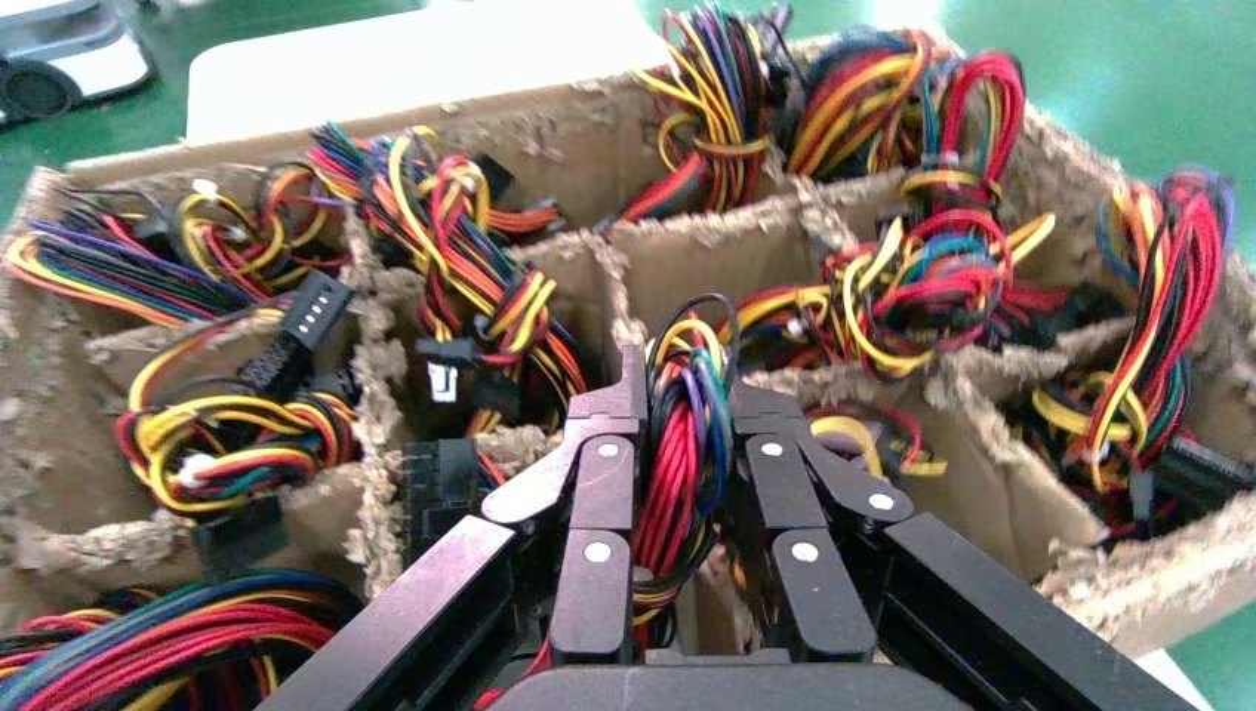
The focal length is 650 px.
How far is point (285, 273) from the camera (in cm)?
26.0
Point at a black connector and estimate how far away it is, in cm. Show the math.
Pixel: (242, 536)
Edges: (231, 512), (254, 563)
Span in the image = √((254 - 231)² + (563 - 512)²) = 56 px
True span ≈ 1.7 cm
Distance = focal length × true span / span in the image = 650 × 1.7 / 56 = 19.7 cm
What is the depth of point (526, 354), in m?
0.225
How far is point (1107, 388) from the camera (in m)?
0.216
